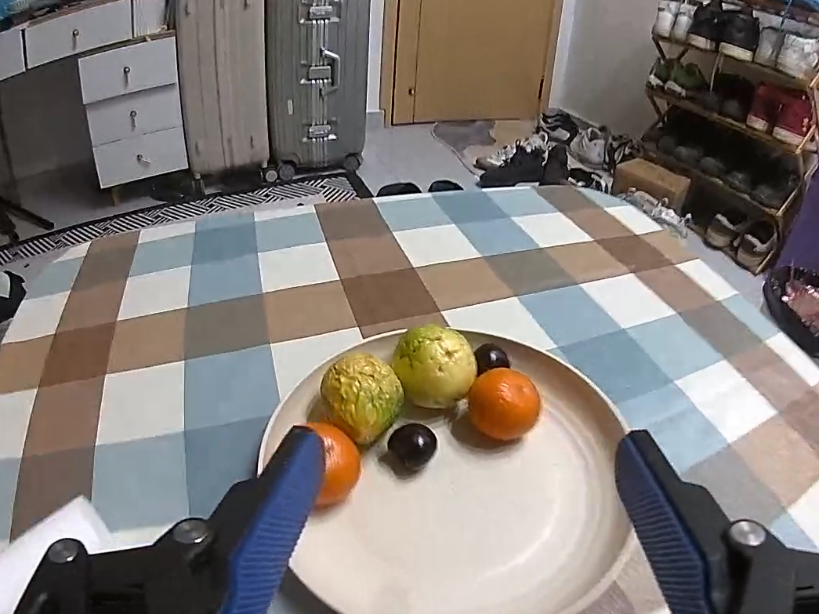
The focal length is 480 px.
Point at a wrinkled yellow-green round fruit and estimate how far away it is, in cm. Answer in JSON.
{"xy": [362, 392], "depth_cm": 27.3}
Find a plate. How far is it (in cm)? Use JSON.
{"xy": [480, 551], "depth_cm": 24.7}
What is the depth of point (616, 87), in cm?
266.3
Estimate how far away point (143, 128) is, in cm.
159.7
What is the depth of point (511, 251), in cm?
52.3
